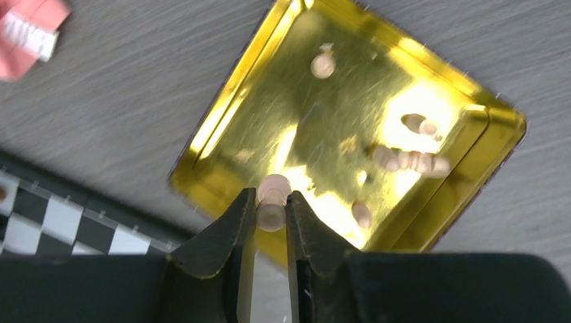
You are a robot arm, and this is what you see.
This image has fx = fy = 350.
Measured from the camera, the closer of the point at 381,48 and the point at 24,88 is the point at 381,48.
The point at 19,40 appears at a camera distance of 26.2 centimeters.
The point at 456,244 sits 27.8 centimeters from the camera.
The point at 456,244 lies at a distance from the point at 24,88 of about 38.4 centimeters.
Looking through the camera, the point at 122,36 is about 27.6 centimeters away.
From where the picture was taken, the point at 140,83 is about 28.2 centimeters away.
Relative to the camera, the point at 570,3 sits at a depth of 23.6 centimeters.
